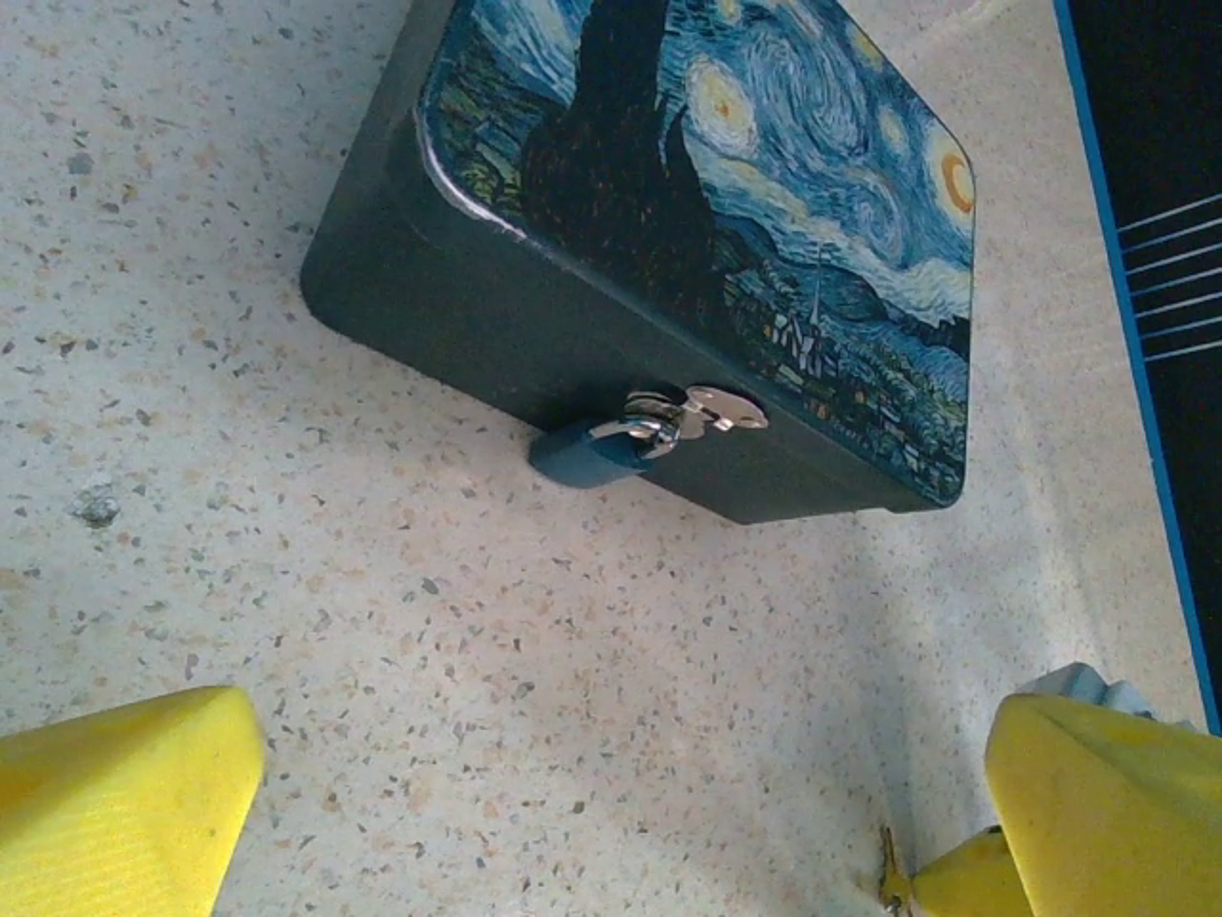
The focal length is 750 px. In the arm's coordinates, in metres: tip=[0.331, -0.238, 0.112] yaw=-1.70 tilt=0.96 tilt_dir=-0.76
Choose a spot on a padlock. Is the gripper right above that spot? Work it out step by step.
Padlock: at (600, 447)
Going straight down, the gripper lands at: (339, 691)
Gap right in the image ≈ 0.053 m
Gap up in the image ≈ 0.060 m
Image right, in the arm's axes = (cos(yaw), sin(yaw)) = (cos(-1.70), sin(-1.70)) = (-0.129, -0.992)
Image up, in the arm's axes = (-sin(yaw), cos(yaw)) = (0.992, -0.129)
Move = gap right * image right + gap up * image up = 0.053 * (-0.129, -0.992) + 0.060 * (0.992, -0.129) = (0.053, -0.060) m
Target = tip + move = (0.331, -0.238) + (0.053, -0.060) = (0.384, -0.298) m
Distance to move = sqrt(0.053^2 + (-0.060)^2) = 0.080 m
Lined up (within 0.02 m)? 0.080 >= 0.02, so no
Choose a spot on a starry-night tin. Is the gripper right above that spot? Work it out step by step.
Starry-night tin: at (709, 174)
Going straight down, the gripper lands at: (339, 691)
Gap right in the image ≈ 0.042 m
Gap up in the image ≈ 0.109 m
Image right, in the arm's axes = (cos(yaw), sin(yaw)) = (cos(-1.70), sin(-1.70)) = (-0.129, -0.992)
Image up, in the arm's axes = (-sin(yaw), cos(yaw)) = (0.992, -0.129)
Move = gap right * image right + gap up * image up = 0.042 * (-0.129, -0.992) + 0.109 * (0.992, -0.129) = (0.103, -0.056) m
Target = tip + move = (0.331, -0.238) + (0.103, -0.056) = (0.434, -0.294) m
Distance to move = sqrt(0.103^2 + (-0.056)^2) = 0.117 m
Lined up (within 0.02 m)? 0.117 >= 0.02, so no
